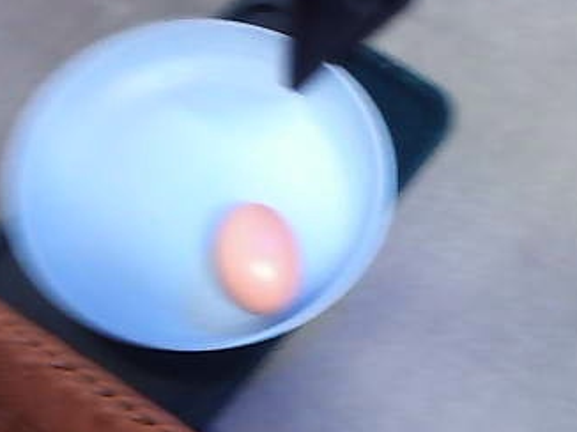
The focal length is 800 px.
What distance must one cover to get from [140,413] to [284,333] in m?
0.101

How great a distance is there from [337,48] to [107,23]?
17.7 cm

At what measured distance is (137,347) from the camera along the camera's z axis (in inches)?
17.43

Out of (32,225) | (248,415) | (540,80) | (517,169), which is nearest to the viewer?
(248,415)

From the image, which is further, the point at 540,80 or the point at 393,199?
the point at 540,80

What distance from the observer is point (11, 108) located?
1.749 feet

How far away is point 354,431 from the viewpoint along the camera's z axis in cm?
41.2

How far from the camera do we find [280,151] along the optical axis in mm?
492

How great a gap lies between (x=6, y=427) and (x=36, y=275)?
0.290 ft

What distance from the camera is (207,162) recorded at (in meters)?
0.492

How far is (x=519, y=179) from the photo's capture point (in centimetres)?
47.7

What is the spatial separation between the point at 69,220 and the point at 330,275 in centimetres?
14.6

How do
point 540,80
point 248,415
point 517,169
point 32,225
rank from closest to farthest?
point 248,415
point 32,225
point 517,169
point 540,80

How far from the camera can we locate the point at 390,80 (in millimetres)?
517

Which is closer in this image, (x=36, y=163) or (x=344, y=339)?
(x=344, y=339)

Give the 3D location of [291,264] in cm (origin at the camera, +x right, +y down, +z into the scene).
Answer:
(0.1, 2.6, 43.6)

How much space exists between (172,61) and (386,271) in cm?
18.3

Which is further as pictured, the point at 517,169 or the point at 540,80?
the point at 540,80

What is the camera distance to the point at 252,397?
0.425 metres

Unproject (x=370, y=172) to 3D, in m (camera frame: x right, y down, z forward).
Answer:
(0.047, -0.025, 0.465)

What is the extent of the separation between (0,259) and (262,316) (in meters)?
0.154

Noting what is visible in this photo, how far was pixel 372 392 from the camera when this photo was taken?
421mm

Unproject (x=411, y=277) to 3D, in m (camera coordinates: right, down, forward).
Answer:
(0.069, 0.034, 0.452)
